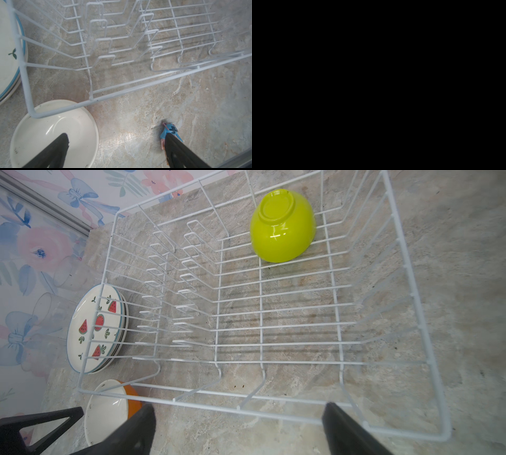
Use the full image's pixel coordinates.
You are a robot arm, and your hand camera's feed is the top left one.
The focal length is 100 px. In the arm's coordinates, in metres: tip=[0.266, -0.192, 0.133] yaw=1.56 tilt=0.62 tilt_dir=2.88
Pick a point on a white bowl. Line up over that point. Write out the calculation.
White bowl: pixel (53, 129)
Where the gripper would land: (105, 114)
Offset right in the picture ≈ -0.101 m
Offset up in the picture ≈ -0.021 m
Picture right, in the arm's axes = (cos(yaw), sin(yaw)) = (cos(1.56), sin(1.56)) = (0.011, 1.000)
Picture up, in the arm's axes = (-sin(yaw), cos(yaw)) = (-1.000, 0.011)
Move = offset right · picture right + offset up · picture up = -0.101 · (0.011, 1.000) + (-0.021) · (-1.000, 0.011) = (0.020, -0.101) m
Target = tip + move = (0.266, -0.192) + (0.020, -0.101) = (0.286, -0.293) m
Distance to move = √(0.020² + (-0.101)²) = 0.103 m
Lined up already (within 0.02 m)? 0.103 ≥ 0.02, so no
